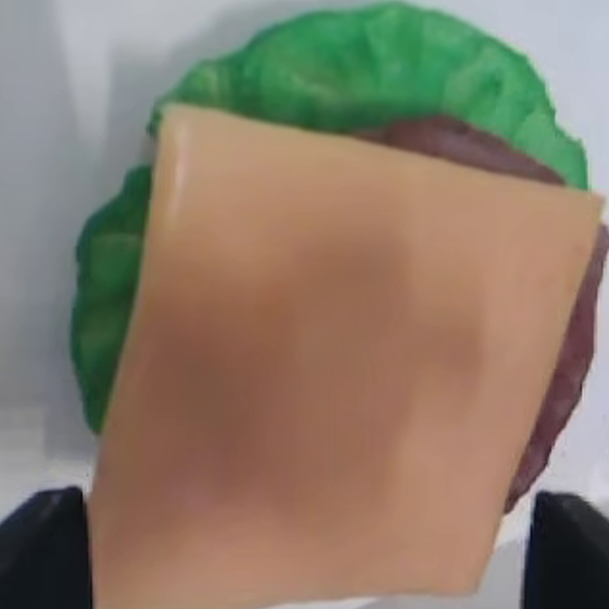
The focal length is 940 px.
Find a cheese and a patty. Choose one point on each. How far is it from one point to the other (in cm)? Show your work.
Cheese: pixel (354, 304), depth: about 15.0 cm
Patty: pixel (440, 137), depth: about 15.9 cm
Gap in the image plane: about 3.2 cm
Depth gap = 15.9 - 15.0 = 0.9 cm
Distance = sqrt(gap in the image plane^2 + depth gap^2) = sqrt(3.2^2 + 0.9^2) = 3.3 cm
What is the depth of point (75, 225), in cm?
17.8
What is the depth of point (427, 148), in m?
0.157
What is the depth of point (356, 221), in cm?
14.6
